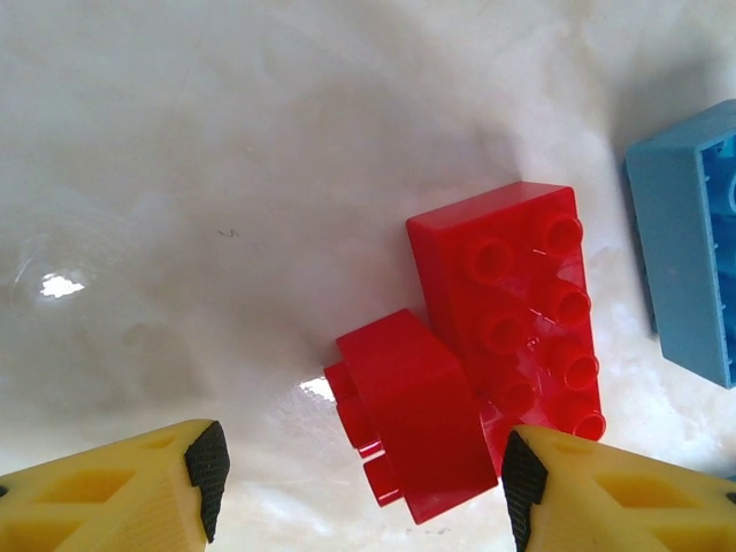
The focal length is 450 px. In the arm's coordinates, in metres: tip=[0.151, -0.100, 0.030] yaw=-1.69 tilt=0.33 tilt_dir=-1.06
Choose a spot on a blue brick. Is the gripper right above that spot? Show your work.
Blue brick: pixel (690, 254)
Where the gripper would land: (364, 444)
Gap right in the picture ≈ 0.079 m
Gap up in the picture ≈ 0.037 m
Picture right, in the arm's axes = (cos(yaw), sin(yaw)) = (cos(-1.69), sin(-1.69)) = (-0.119, -0.993)
Picture up, in the arm's axes = (-sin(yaw), cos(yaw)) = (0.993, -0.119)
Move = gap right · picture right + gap up · picture up = 0.079 · (-0.119, -0.993) + 0.037 · (0.993, -0.119) = (0.027, -0.083) m
Target = tip + move = (0.151, -0.100) + (0.027, -0.083) = (0.178, -0.183) m
Distance to move = √(0.027² + (-0.083)²) = 0.087 m
Lined up (within 0.02 m)? 0.087 ≥ 0.02, so no
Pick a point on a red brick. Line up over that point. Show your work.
Red brick: pixel (506, 299)
Where the gripper would land: (364, 444)
Gap right in the picture ≈ 0.031 m
Gap up in the picture ≈ 0.029 m
Picture right, in the arm's axes = (cos(yaw), sin(yaw)) = (cos(-1.69), sin(-1.69)) = (-0.119, -0.993)
Picture up, in the arm's axes = (-sin(yaw), cos(yaw)) = (0.993, -0.119)
Move = gap right · picture right + gap up · picture up = 0.031 · (-0.119, -0.993) + 0.029 · (0.993, -0.119) = (0.025, -0.034) m
Target = tip + move = (0.151, -0.100) + (0.025, -0.034) = (0.176, -0.134) m
Distance to move = √(0.025² + (-0.034)²) = 0.042 m
Lined up before the move (within 0.02 m)? 0.042 ≥ 0.02, so no
